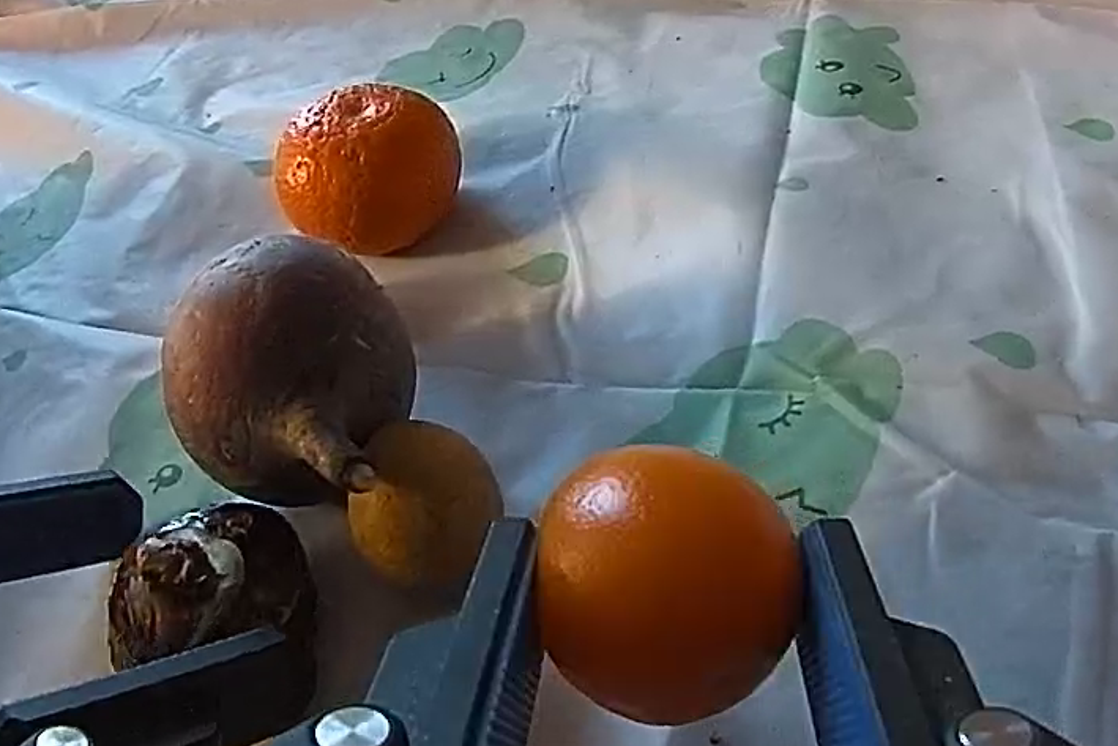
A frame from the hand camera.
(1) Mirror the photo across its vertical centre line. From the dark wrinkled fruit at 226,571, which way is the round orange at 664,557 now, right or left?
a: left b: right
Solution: a
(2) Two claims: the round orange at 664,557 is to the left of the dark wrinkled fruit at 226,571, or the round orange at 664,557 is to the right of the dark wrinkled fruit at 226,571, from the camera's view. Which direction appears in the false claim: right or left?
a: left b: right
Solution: a
